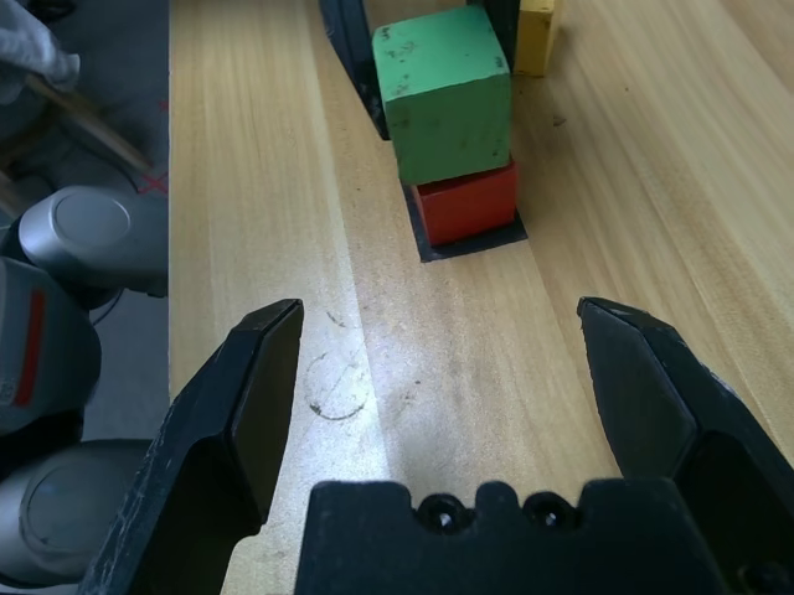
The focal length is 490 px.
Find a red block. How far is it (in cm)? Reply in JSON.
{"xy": [468, 201], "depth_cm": 19.6}
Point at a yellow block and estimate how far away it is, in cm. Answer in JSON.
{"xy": [536, 32], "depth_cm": 23.0}
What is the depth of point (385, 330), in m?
0.21
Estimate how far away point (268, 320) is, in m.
0.11
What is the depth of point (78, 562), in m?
0.31
